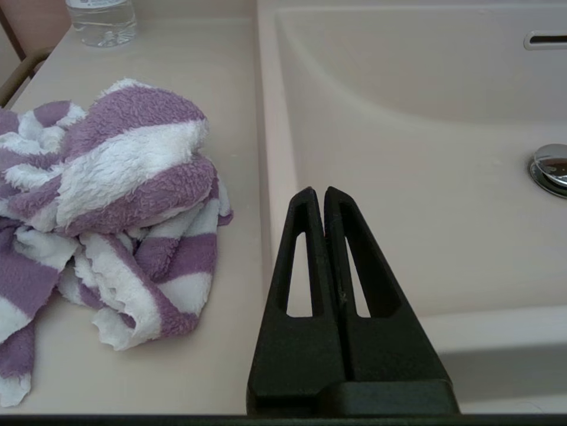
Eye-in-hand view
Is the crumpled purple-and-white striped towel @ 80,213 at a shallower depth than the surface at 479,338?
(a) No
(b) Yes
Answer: (a)
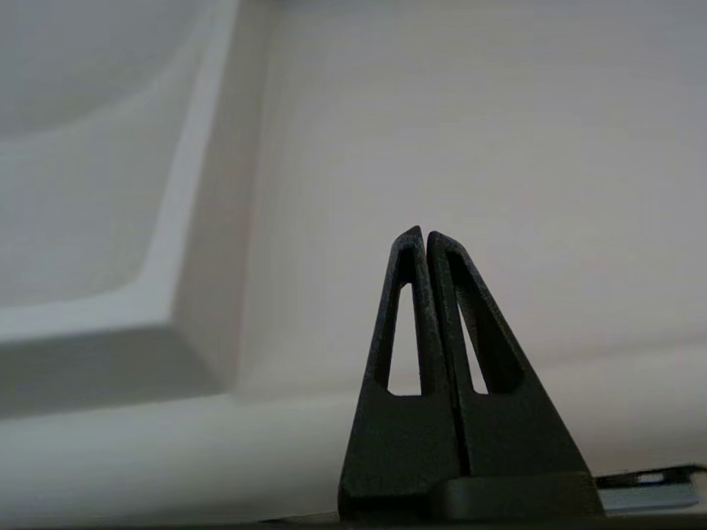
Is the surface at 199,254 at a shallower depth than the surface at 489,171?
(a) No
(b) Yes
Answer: (b)
